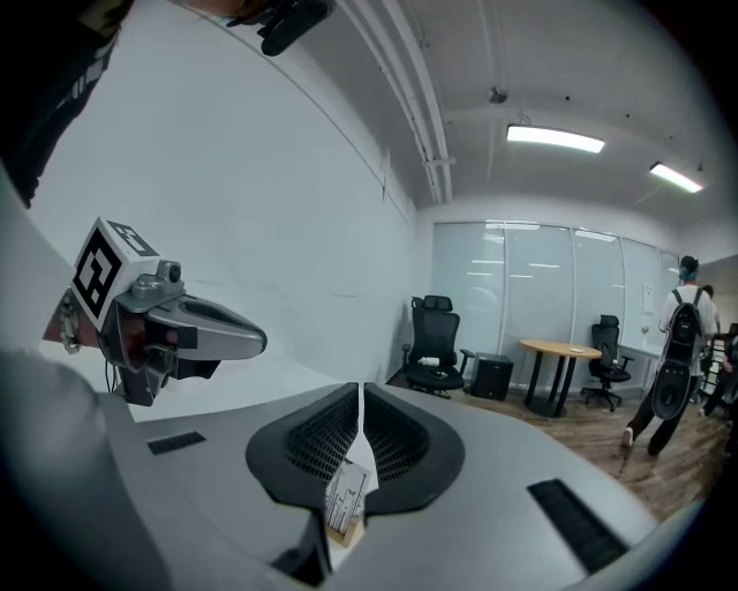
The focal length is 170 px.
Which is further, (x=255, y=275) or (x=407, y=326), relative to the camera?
(x=407, y=326)

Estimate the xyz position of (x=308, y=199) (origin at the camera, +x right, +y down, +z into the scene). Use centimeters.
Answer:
(-28.6, -48.7, 76.5)

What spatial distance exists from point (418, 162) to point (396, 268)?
6.425 ft

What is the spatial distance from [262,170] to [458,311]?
2470mm

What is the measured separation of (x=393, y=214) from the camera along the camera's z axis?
1690 millimetres

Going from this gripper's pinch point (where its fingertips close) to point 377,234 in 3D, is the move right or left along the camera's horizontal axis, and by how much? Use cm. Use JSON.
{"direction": "right", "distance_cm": 9.8}

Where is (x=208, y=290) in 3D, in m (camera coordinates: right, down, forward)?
(-0.504, -0.026, 0.442)

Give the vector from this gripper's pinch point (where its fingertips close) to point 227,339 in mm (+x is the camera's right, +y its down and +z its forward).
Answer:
(-117, -16, 23)

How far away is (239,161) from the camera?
0.45m

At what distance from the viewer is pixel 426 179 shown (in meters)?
2.45

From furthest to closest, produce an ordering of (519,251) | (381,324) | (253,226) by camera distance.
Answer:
1. (519,251)
2. (381,324)
3. (253,226)

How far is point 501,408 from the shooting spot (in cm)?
138.2

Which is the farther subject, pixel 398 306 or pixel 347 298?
pixel 398 306

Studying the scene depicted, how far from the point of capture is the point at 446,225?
2310mm

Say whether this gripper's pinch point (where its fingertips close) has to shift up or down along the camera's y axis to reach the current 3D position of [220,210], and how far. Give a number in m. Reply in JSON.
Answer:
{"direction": "up", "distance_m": 0.345}

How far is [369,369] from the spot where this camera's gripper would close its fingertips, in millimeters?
1500

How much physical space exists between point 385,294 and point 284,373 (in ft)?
3.85

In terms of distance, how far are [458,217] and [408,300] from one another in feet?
4.65

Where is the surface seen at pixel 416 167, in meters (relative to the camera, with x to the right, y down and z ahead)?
(0.802, -2.095, 2.363)

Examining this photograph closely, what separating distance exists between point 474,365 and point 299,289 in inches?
87.21

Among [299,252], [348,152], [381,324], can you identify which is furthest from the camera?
[381,324]

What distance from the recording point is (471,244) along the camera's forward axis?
7.086ft

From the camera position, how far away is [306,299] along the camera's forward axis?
32.35 inches

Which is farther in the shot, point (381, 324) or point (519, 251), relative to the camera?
point (519, 251)

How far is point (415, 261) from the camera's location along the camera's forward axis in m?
2.47

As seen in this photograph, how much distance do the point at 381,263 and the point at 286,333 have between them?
1032 millimetres

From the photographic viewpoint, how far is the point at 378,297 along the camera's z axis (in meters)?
1.54
